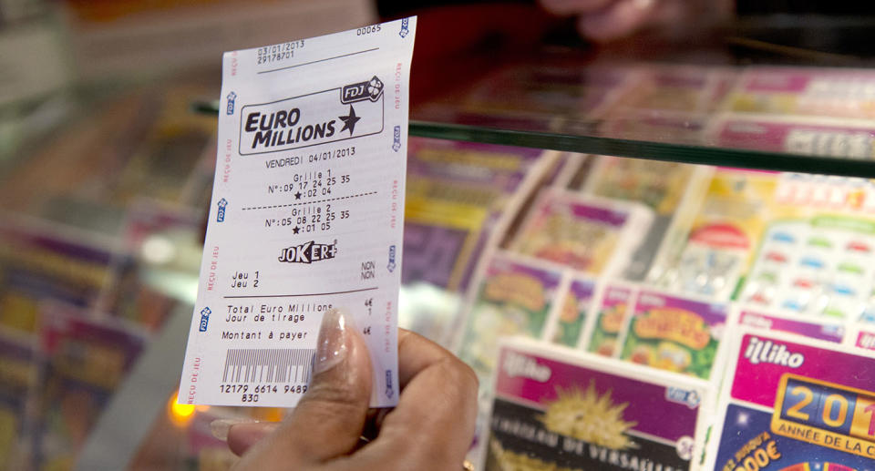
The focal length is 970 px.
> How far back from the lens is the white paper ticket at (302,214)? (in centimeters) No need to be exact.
41 centimeters
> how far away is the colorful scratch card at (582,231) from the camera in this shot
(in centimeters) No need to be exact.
56 centimeters
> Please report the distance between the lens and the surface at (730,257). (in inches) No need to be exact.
20 inches
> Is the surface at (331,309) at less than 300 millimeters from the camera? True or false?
false
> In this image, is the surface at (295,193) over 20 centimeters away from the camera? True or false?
true
